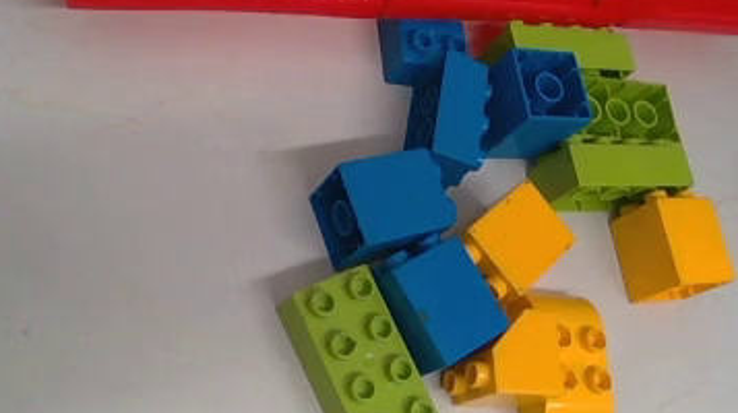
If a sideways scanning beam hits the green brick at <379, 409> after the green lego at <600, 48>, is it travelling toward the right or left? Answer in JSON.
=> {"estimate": "left"}
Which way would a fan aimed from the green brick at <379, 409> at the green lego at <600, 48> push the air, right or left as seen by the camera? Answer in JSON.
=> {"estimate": "right"}
